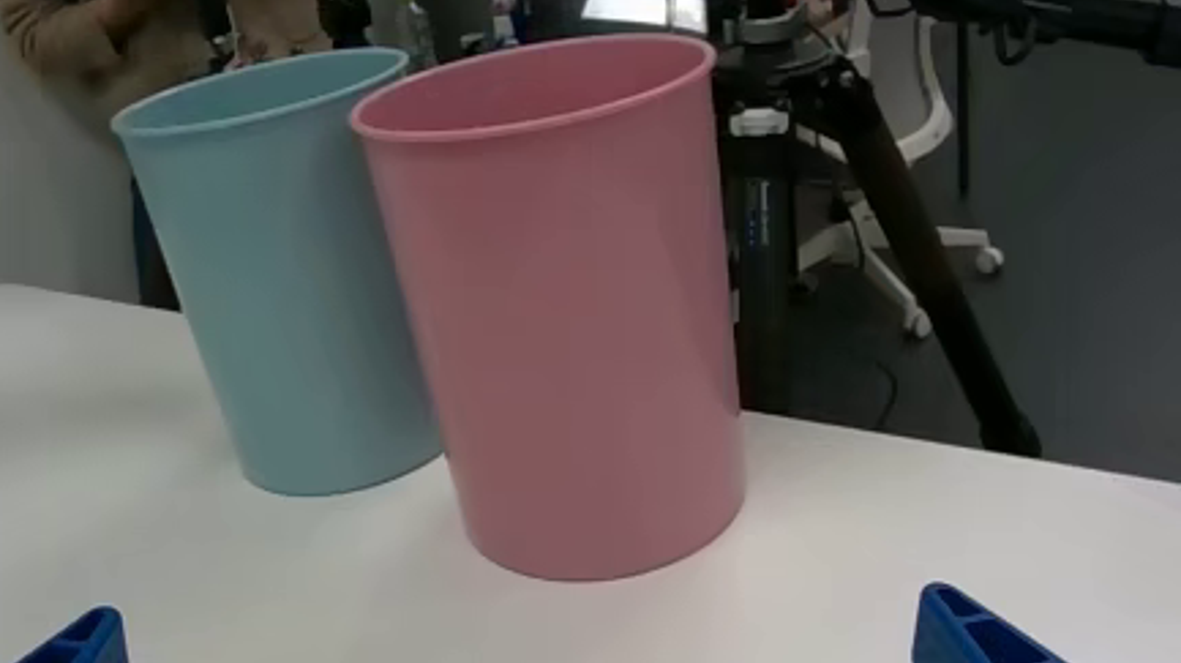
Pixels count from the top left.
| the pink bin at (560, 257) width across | 138 mm |
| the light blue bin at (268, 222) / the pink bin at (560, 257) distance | 178 mm |
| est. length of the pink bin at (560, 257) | 265 mm |
